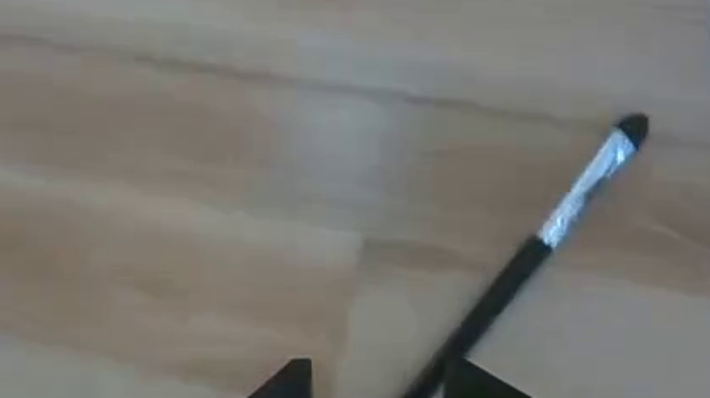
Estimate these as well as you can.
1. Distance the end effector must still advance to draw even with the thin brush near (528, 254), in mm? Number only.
26
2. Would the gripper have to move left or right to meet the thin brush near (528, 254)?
right
